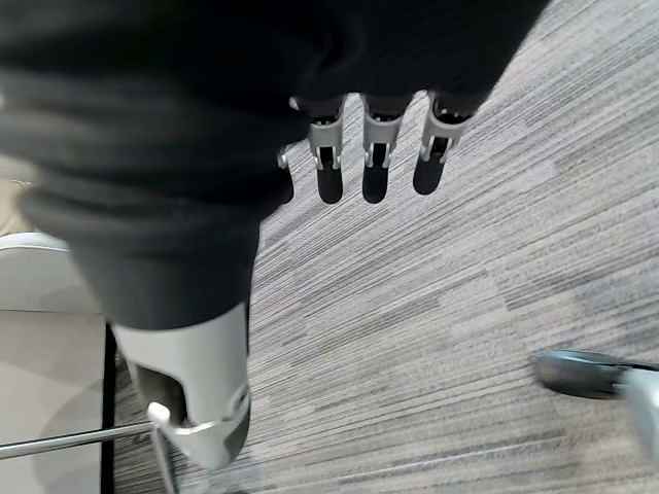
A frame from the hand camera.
which one closer to camera, the surface at [473, 38] or the surface at [633, 78]?

the surface at [473, 38]

What's the straight distance from the surface at [633, 78] over to the surface at [473, 38]? A rough figure will do.

around 67 cm

Need depth of the surface at [16, 414] from the camera. A rough figure will do.

around 112 cm

distance the surface at [547, 160] and the surface at [16, 414]
A rough figure will do.

around 169 cm

Does the surface at [248, 423] sit beyond the 20 cm mark from the camera?

no

please estimate depth for the surface at [547, 160]
A rough figure will do.

around 54 cm

What's the depth of the surface at [246, 248] in this frame? A rough figure will do.

around 6 cm

Give the depth of the surface at [47, 384] relative to the camera. A rough figure will do.

around 122 cm

